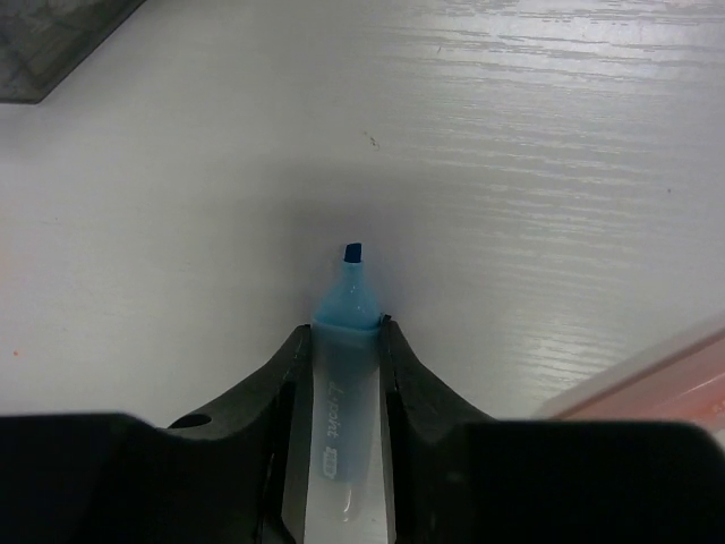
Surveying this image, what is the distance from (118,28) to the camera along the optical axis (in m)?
0.138

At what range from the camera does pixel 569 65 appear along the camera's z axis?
4.87 inches

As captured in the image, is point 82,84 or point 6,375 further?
point 6,375

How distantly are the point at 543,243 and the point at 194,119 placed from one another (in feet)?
0.384

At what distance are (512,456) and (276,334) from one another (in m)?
0.135

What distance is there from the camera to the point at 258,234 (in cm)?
15.0

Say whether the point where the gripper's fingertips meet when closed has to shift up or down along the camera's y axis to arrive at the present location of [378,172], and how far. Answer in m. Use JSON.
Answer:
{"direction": "up", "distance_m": 0.051}

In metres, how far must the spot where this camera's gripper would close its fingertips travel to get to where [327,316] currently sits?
0.014

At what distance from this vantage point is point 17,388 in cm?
18.4

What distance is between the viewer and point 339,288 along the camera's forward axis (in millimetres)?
141

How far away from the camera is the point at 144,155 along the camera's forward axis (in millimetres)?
148

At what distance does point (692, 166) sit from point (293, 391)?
0.126 m

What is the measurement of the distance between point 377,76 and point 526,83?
0.043 metres

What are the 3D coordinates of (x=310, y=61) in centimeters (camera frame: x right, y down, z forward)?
(-1.6, -6.4, 13.3)

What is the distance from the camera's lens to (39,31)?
11.6 centimetres

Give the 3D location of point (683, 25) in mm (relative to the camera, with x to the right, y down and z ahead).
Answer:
(85, -66, 117)

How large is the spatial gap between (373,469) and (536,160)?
122mm

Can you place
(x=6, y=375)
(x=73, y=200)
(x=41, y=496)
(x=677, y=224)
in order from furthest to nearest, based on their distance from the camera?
(x=6, y=375) → (x=73, y=200) → (x=677, y=224) → (x=41, y=496)

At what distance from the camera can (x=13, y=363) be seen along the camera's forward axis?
18.1 centimetres

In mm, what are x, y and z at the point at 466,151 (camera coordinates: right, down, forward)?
(30, -37, 134)

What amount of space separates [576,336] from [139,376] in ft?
0.526

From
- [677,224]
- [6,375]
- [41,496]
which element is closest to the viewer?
[41,496]

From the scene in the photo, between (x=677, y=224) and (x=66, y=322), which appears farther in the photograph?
(x=66, y=322)

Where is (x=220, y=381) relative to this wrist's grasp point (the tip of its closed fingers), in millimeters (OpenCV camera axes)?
(-49, 21, 20)

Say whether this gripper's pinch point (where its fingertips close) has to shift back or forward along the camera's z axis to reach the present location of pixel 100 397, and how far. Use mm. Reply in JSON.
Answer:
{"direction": "forward", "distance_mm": 30}

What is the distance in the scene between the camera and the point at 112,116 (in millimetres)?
146

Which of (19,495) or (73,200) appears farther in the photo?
(73,200)
